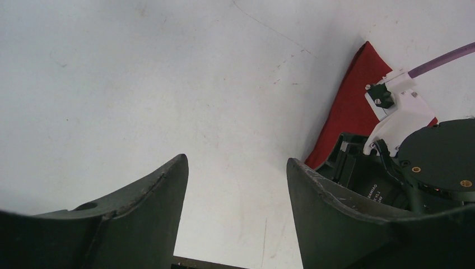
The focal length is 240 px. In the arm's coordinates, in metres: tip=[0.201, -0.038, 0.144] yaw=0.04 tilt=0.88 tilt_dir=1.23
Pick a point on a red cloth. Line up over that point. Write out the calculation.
Red cloth: pixel (352, 119)
Spot straight below the gripper: (186, 142)
Offset right in the image ≈ 0.258 m
Offset up in the image ≈ 0.024 m
Image right, in the arm's axes = (cos(yaw), sin(yaw)) = (cos(0.04), sin(0.04)) = (0.999, 0.040)
Image up, in the arm's axes = (-sin(yaw), cos(yaw)) = (-0.040, 0.999)
Move = offset right × image right + offset up × image up = 0.258 × (0.999, 0.040) + 0.024 × (-0.040, 0.999) = (0.257, 0.034) m
New position = tip + move = (0.201, -0.038) + (0.257, 0.034) = (0.458, -0.004) m
Distance to move = √(0.257² + 0.034²) = 0.259 m
Lined up already (within 0.02 m)? 0.259 ≥ 0.02, so no
